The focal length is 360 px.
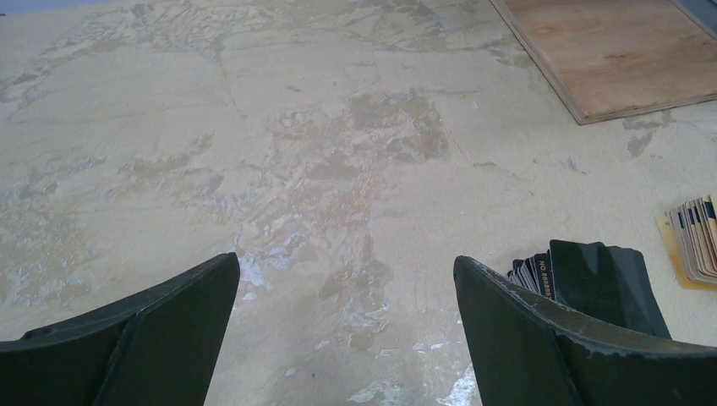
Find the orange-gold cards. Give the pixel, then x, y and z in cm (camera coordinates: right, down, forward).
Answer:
(695,241), at (21.5, 2.3, 23.3)

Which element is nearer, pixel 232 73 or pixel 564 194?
pixel 564 194

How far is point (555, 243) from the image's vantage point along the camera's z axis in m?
0.212

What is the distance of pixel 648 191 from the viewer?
0.271m

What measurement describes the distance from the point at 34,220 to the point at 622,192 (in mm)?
426

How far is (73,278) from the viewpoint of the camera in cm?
23.2

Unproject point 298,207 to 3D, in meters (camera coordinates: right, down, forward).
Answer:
(-0.047, 0.001, 0.260)

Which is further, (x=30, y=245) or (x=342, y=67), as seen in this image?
(x=342, y=67)

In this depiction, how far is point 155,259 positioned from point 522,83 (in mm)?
330

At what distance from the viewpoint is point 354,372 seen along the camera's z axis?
206 millimetres

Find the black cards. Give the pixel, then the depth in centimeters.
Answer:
(592, 271), 20.4 centimeters

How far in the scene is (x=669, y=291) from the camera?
0.761ft

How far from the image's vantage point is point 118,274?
0.765ft

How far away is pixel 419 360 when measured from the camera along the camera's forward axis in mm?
209

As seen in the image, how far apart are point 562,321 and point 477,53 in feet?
1.060

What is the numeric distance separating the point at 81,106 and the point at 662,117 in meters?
0.499

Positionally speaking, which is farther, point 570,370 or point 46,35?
point 46,35

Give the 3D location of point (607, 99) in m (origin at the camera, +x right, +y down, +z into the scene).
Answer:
(0.204, -0.089, 0.301)

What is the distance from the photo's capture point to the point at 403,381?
0.204m
